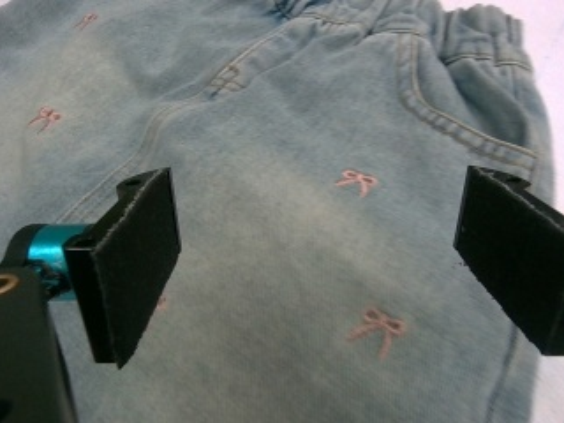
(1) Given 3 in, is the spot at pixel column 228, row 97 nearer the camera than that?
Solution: no
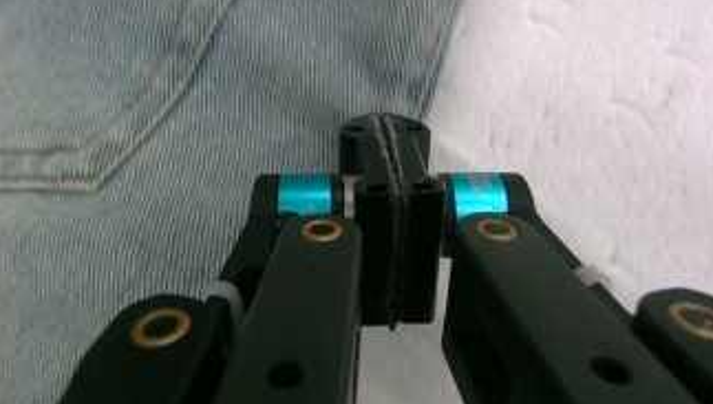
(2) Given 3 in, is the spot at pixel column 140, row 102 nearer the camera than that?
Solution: no
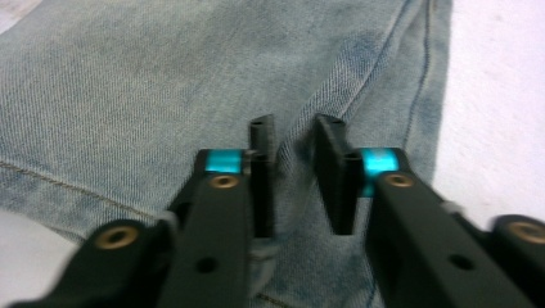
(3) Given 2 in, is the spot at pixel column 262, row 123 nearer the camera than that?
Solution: no
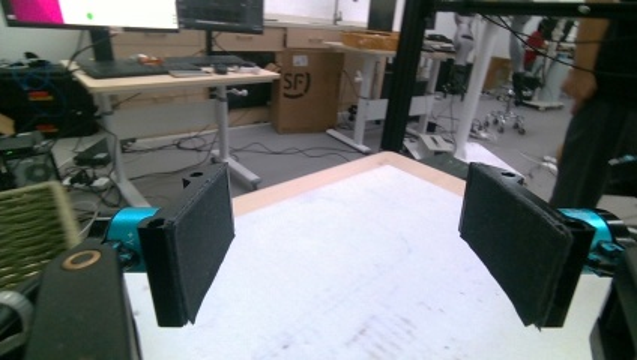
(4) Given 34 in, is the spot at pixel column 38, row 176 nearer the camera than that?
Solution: no
